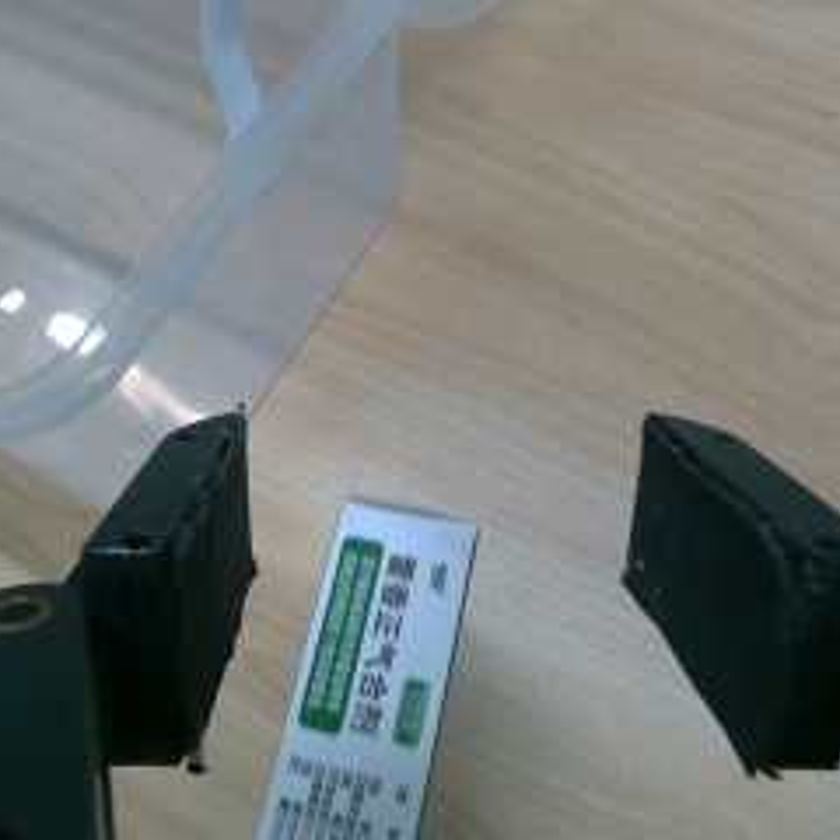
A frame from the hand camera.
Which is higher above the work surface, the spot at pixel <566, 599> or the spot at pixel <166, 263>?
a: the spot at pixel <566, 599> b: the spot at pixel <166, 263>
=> b
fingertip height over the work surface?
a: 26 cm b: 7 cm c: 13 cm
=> c
